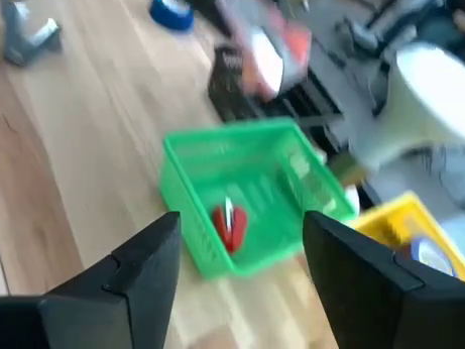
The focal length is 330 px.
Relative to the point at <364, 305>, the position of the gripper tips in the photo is higher.
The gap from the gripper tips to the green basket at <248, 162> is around 22.6 centimetres.
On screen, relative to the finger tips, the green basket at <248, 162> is higher.
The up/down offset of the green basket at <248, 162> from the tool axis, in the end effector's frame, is 5.6 centimetres down.
